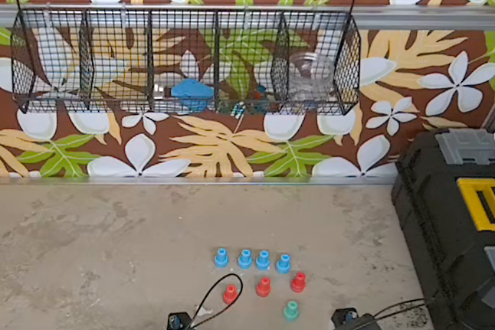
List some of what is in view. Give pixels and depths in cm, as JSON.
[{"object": "black wire basket", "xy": [119, 51], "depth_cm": 98.9}, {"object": "black toolbox", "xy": [470, 226], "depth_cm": 92.3}]
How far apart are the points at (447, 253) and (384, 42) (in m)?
0.390
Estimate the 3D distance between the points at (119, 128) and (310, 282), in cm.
49.9
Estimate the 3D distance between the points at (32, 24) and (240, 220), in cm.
55.0
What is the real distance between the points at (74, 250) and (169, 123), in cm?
32.5
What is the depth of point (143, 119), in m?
1.153
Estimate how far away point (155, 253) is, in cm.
111.1
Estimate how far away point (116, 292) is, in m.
1.048
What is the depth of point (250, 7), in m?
0.939
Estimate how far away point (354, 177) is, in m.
1.272
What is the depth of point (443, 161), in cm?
102.3
